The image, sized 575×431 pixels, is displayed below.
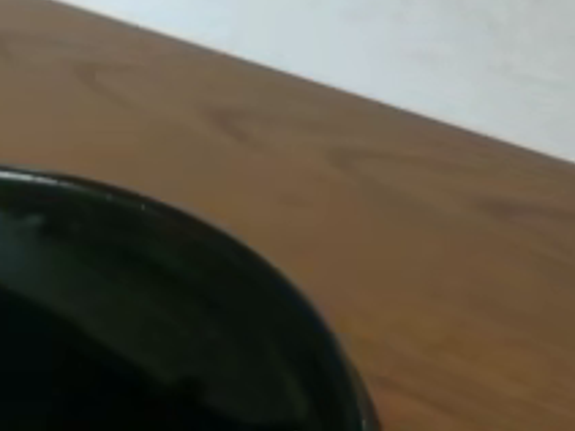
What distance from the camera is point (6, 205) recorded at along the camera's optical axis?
0.460m

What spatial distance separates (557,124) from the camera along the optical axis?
60.1 cm

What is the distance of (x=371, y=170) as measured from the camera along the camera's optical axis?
562 millimetres

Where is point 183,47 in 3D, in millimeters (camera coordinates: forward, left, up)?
(704, 78, 131)

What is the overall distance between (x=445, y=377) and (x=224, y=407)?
0.328 ft

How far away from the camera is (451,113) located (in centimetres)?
63.5

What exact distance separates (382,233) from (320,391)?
0.157 meters

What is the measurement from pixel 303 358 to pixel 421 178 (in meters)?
0.218

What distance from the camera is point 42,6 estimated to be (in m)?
0.750

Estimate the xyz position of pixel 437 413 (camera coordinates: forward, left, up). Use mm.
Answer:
(371, -65, -84)

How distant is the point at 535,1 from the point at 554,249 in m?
0.179

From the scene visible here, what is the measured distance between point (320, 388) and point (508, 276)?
15.8 cm

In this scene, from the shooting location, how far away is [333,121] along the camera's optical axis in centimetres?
61.8

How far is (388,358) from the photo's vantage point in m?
0.399

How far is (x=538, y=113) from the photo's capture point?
0.604 metres

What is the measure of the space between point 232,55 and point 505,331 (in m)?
0.364

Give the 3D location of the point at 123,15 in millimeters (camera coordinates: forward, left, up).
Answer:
(742, 130, 164)

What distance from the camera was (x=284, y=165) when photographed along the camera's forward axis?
552 millimetres
